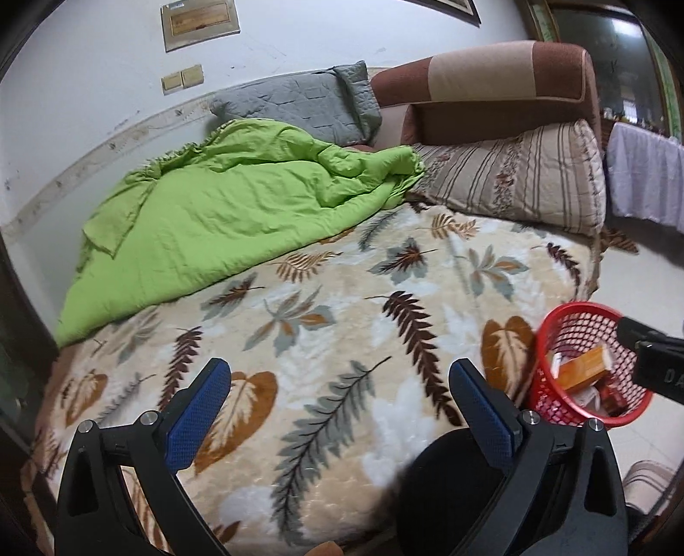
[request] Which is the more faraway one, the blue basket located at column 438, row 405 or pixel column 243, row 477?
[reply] Not visible
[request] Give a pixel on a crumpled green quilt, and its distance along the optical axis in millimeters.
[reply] column 221, row 204, 668 millimetres
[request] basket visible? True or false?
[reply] True
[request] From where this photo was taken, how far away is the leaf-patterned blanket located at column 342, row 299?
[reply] 440 millimetres
